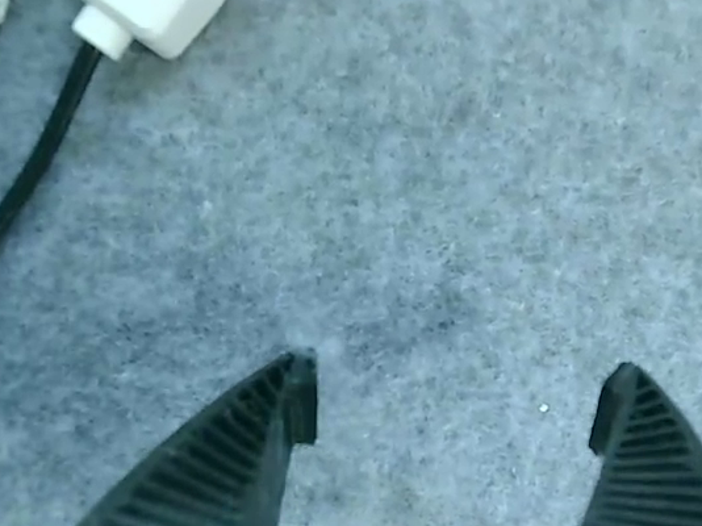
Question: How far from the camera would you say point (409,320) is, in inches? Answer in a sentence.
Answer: Measured from the camera, point (409,320) is 5.7in away.

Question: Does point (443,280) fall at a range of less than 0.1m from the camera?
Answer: Nope

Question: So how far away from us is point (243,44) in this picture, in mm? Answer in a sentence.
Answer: In camera coordinates, point (243,44) has a depth of 146mm.

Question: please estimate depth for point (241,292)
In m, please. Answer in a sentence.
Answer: Along the camera's viewing axis, point (241,292) is 0.143m out.

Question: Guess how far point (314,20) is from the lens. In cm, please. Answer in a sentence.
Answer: Looking through the camera, point (314,20) is about 14.8cm away.

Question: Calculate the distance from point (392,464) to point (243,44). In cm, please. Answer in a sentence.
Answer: Going straight from point (392,464) to point (243,44) covers 10.9cm.

